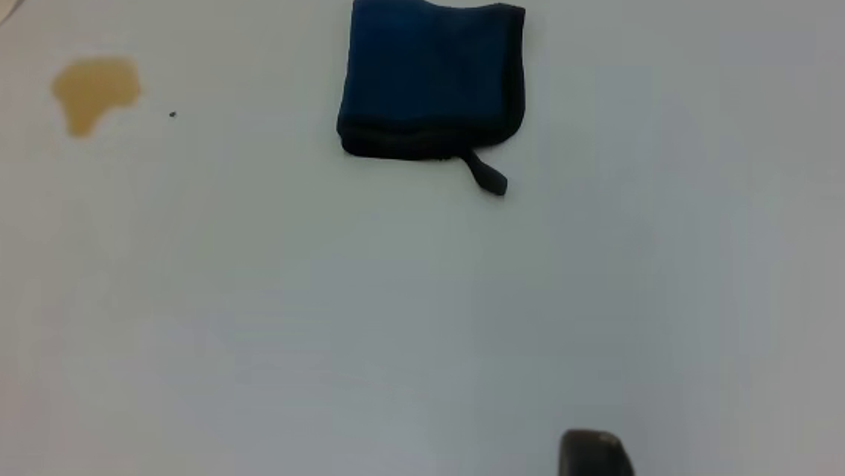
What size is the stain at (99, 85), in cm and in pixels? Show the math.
Actual span ≈ 5.2 cm
Edge pixels: (64, 110), (132, 62)
Apparent span = √((132 − 64)² + (110 − 62)²) = 83 px
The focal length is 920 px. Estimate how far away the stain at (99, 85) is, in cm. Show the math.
Distance = focal length × actual span / apparent span = 920 × 5.2 / 83 = 57.6 cm
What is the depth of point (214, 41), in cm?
60.1
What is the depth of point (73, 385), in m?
0.489
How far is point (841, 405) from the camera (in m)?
0.476
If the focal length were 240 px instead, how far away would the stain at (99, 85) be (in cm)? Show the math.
Distance = focal length × actual span / apparent span = 240 × 5.2 / 83 = 15.0 cm
